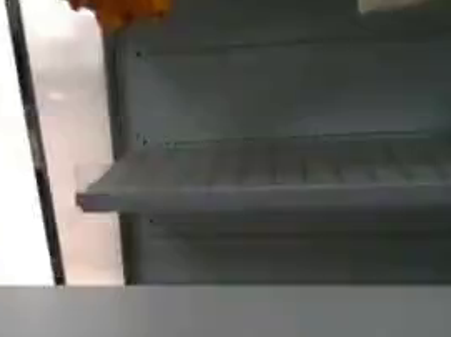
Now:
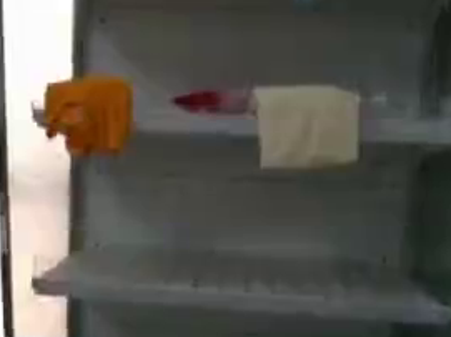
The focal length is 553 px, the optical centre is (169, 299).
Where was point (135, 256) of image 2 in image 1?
[194, 154]
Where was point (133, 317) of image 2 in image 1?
[197, 227]
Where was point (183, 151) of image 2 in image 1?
[241, 13]
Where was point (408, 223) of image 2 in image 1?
out of view
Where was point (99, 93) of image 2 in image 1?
out of view
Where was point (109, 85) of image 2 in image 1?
out of view
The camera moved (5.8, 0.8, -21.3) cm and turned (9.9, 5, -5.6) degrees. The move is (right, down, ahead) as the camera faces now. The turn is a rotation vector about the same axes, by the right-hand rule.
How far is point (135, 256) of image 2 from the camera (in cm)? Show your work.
Match in image 1: (194, 154)
Lens distortion: small
Without the rotation = (194, 154) rotated by (-9.9, -5, 5.6) degrees = (155, 253)
Disparity in x = 155 − 135 = 20 px
Pixels from centre = 155 − 169 = -14 px
Depth = (focal length × move right − pixels from centre × move ahead) / disparity = (553 × 5.8 − (-14) × (-21.3)) / 20 = (3207.4 − 298.2) / 20 = 2909.2 / 20 = 145.5 cm
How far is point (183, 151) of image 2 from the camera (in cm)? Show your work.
Match in image 1: (241, 13)
Lens distortion: small
Without the rotation = (241, 13) rotated by (-9.9, -5, 5.6) degrees = (210, 132)
Disparity in x = 210 − 183 = 27 px
Pixels from centre = 210 − 169 = 41 px
Depth = (focal length × move right − pixels from centre × move ahead) / disparity = (553 × 5.8 − 41 × (-21.3)) / 27 = (3207.4 − (-873.3)) / 27 = 4080.7 / 27 = 151.1 cm
